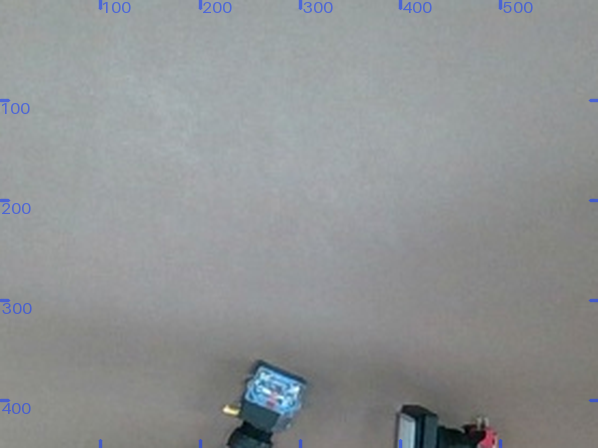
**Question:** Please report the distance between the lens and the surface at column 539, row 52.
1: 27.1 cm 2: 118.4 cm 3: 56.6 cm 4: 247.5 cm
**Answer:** 3: 56.6 cm

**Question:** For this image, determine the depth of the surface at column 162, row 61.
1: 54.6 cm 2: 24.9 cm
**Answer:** 1: 54.6 cm

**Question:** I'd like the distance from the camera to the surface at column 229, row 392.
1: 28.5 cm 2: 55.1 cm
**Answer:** 2: 55.1 cm

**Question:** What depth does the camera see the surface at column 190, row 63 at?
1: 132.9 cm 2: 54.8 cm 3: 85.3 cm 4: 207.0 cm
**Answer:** 2: 54.8 cm

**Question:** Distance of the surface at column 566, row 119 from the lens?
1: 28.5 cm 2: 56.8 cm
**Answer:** 2: 56.8 cm

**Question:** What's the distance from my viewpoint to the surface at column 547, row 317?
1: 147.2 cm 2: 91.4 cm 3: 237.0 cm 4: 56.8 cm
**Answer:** 4: 56.8 cm

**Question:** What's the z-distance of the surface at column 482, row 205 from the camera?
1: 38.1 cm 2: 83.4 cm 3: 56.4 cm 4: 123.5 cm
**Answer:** 3: 56.4 cm

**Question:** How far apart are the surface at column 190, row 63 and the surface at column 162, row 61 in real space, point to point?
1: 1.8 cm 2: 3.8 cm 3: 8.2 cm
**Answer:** 1: 1.8 cm

